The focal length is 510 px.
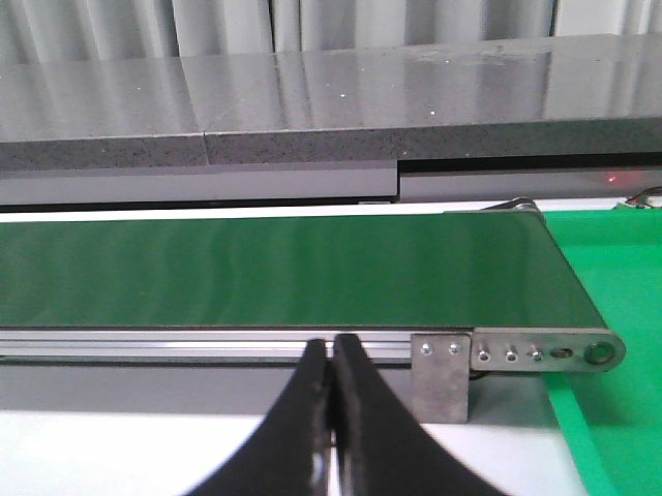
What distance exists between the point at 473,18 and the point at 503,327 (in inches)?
40.97

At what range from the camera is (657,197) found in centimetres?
57.3

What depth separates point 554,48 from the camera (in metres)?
0.944

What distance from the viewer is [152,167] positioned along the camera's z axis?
617 millimetres

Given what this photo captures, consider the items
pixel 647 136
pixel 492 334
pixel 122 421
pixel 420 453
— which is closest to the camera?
pixel 420 453

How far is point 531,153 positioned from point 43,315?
48.8 cm

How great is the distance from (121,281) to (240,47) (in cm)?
97.9

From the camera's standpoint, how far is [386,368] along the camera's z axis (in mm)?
322

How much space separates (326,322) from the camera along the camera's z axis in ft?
1.002

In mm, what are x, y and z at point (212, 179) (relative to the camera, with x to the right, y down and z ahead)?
(-140, -69, 622)

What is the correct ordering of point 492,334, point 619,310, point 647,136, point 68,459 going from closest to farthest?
point 492,334 → point 68,459 → point 619,310 → point 647,136

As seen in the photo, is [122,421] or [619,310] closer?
[122,421]

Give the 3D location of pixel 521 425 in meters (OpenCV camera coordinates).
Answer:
(0.120, 0.117, 0.318)

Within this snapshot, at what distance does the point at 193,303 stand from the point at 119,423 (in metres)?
0.095

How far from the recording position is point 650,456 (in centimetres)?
28.9

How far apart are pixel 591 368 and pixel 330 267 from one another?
0.171 metres

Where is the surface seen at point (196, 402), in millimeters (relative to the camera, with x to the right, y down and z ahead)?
(-90, 114, 351)

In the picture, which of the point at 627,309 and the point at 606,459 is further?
the point at 627,309

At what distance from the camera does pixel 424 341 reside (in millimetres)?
296

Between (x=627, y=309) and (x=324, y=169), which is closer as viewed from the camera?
(x=627, y=309)

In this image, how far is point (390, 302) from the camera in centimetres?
31.9

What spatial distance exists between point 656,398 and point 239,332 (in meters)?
0.266

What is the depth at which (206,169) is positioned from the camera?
0.616m
